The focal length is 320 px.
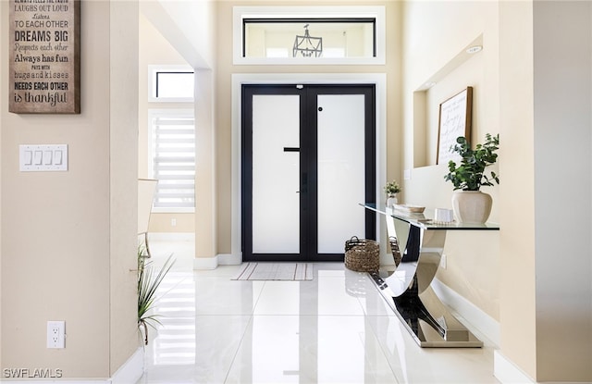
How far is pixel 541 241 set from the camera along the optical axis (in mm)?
1438

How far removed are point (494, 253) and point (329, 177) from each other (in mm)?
2513

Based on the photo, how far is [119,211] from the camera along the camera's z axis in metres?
1.61

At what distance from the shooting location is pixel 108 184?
1.53 metres

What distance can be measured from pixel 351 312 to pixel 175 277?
7.14ft

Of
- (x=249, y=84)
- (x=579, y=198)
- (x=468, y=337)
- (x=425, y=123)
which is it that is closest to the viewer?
(x=579, y=198)

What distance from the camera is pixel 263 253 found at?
4496 mm

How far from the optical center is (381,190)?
171 inches

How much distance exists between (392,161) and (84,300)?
12.3 ft

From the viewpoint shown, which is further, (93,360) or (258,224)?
(258,224)

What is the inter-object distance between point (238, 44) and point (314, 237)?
281cm

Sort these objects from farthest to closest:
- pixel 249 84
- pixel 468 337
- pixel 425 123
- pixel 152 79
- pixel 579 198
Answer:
pixel 152 79 > pixel 249 84 > pixel 425 123 > pixel 468 337 > pixel 579 198

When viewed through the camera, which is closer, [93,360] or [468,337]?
[93,360]

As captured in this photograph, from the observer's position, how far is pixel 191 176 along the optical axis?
614cm

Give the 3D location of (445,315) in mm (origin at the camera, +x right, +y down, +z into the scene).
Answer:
(1103, 909, 2377)

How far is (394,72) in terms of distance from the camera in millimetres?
4297

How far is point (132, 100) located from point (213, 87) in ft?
8.31

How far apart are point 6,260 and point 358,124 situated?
12.7ft

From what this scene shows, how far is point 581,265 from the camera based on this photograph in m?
1.44

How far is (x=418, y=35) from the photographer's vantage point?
365 centimetres

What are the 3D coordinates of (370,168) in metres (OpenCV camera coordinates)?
(1.03, -0.32, 4.43)

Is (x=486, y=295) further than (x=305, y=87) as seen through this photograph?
No

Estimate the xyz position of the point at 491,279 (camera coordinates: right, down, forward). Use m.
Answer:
(1.33, 0.60, 2.20)
